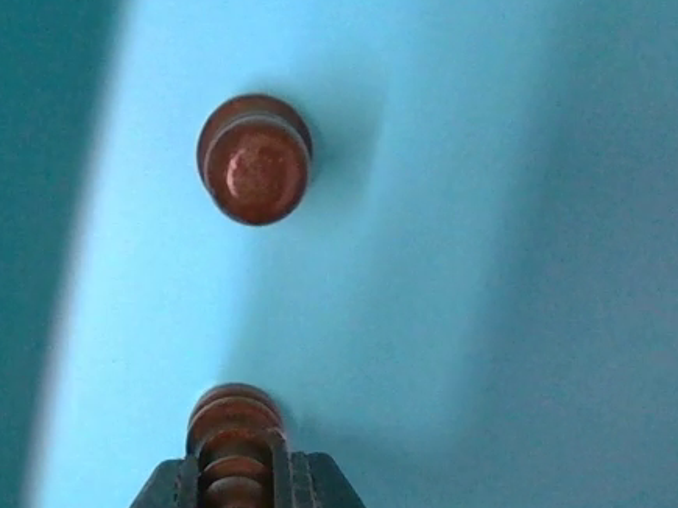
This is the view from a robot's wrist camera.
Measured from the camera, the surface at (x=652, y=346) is 0.109 m away.
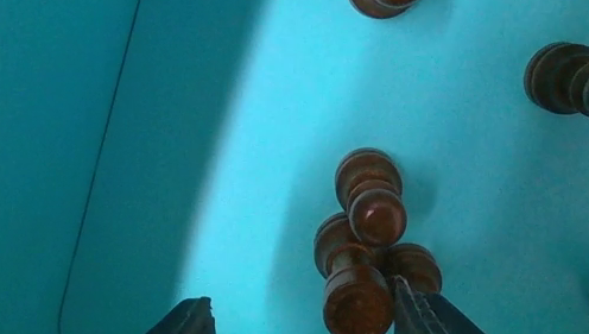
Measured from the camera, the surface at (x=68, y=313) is 0.132 m away.
